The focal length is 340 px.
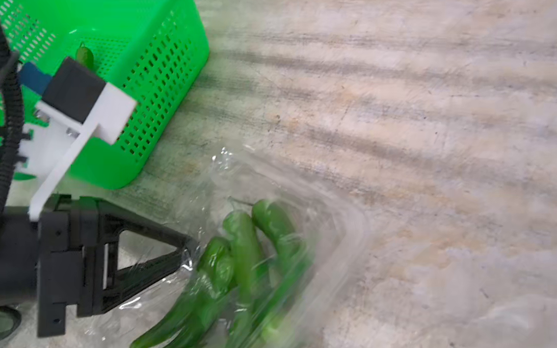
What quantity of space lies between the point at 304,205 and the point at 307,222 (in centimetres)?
1.5

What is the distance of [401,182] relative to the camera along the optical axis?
0.263 metres

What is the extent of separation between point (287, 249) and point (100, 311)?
0.402ft

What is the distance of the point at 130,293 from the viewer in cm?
22.2

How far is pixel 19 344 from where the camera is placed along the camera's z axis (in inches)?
12.16

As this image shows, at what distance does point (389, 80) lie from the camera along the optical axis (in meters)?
0.313

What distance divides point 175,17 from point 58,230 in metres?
0.230

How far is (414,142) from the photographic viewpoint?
27.6 centimetres

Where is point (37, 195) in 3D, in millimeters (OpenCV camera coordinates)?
(-141, 13, 197)

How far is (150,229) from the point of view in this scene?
0.226m

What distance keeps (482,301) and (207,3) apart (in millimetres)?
442

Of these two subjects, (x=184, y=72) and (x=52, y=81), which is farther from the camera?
(x=184, y=72)

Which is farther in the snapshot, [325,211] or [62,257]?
[325,211]

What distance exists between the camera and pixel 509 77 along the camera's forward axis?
27.6cm

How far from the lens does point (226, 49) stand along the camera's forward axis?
1.357 feet

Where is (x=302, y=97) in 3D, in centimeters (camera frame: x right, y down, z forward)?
(2.2, -6.6, 33.8)

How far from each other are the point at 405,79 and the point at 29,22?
0.531 meters

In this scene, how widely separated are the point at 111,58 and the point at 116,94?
31.6 cm

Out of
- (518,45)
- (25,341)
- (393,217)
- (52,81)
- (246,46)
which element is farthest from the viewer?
(246,46)

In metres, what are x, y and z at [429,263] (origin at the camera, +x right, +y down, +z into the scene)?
(0.101, 0.057, 0.227)

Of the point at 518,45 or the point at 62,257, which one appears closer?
the point at 62,257

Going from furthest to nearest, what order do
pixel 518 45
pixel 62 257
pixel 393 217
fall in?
pixel 518 45 > pixel 393 217 > pixel 62 257

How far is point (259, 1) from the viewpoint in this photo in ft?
1.420
